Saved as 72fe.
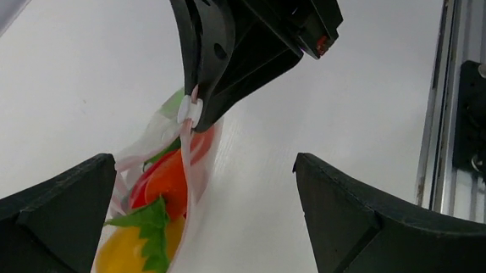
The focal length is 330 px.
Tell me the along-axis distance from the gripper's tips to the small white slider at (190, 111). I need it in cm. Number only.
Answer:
3.6
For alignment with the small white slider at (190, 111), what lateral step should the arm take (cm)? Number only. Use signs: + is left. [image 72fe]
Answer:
+0.8
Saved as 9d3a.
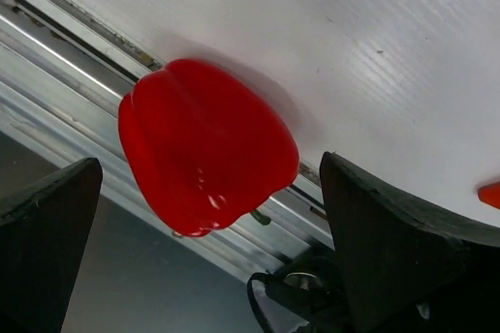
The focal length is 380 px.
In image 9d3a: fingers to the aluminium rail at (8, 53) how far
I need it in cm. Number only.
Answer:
16.8
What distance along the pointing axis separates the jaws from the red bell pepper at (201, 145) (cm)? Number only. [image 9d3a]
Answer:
2.3
